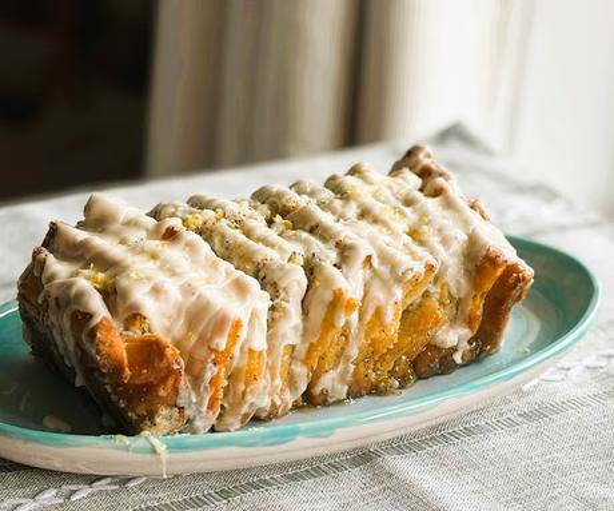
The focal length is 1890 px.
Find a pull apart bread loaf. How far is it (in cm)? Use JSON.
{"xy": [271, 298], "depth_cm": 82.8}
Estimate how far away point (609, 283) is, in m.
1.063
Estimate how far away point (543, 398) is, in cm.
90.6
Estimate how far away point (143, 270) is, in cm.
80.9
